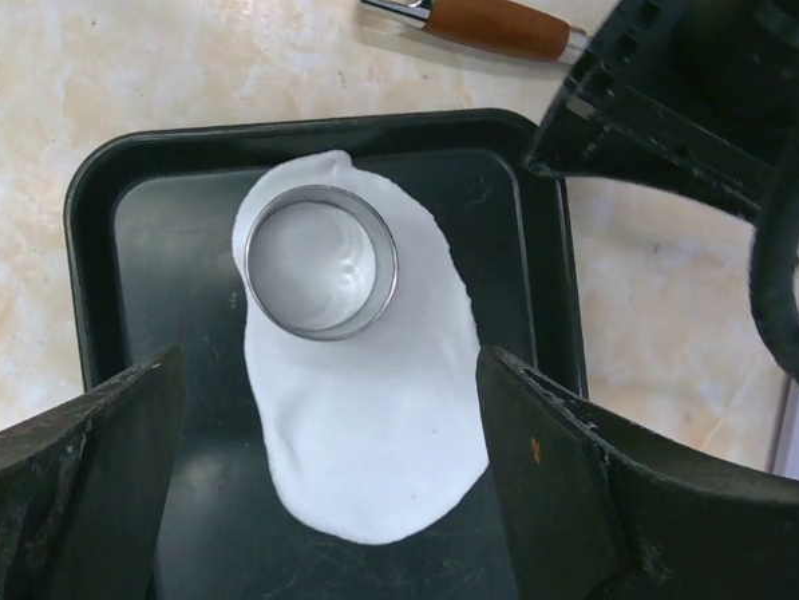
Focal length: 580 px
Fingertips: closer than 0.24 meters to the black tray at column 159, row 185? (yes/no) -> yes
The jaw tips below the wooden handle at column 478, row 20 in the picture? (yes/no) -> yes
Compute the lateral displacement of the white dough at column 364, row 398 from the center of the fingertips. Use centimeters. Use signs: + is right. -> 1.3
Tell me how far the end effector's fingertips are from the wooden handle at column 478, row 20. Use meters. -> 0.215
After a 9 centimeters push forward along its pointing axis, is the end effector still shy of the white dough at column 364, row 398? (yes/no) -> no
